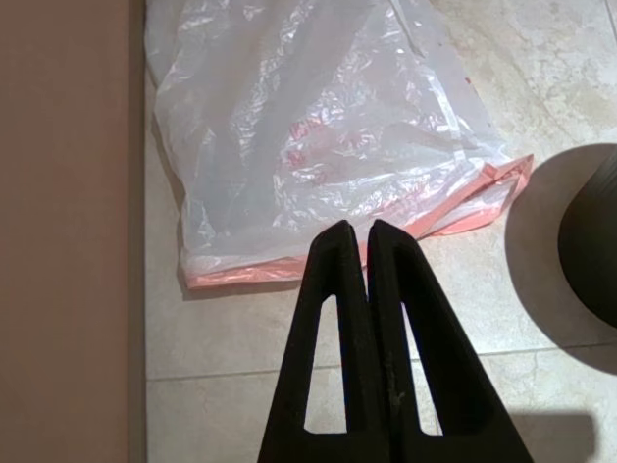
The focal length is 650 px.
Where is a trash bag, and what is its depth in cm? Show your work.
Location: (324, 120)
Opposite edges: (161, 136), (454, 52)
Span in the image = sqrt((454 - 161)^2 + (136 - 52)^2) = 305 px
Real span ≈ 37.2 cm
Depth = focal length * real span / span in the image = 650 * 37.2 / 305 = 79.3 cm
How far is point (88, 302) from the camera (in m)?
0.529
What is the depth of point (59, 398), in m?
0.460
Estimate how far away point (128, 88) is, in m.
0.697
